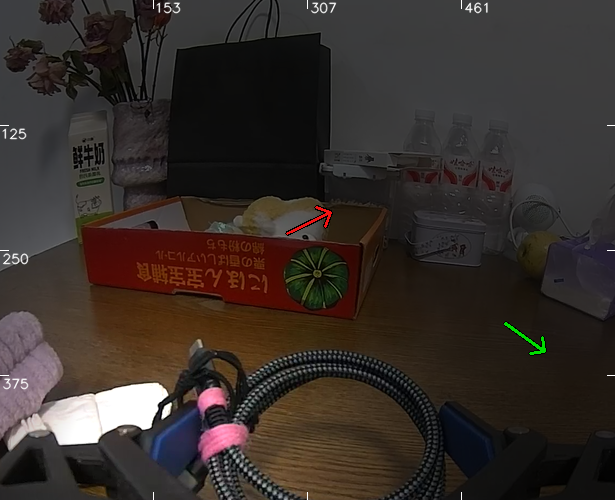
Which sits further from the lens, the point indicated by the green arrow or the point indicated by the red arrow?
The point indicated by the red arrow.
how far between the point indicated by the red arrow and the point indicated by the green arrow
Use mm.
344 millimetres.
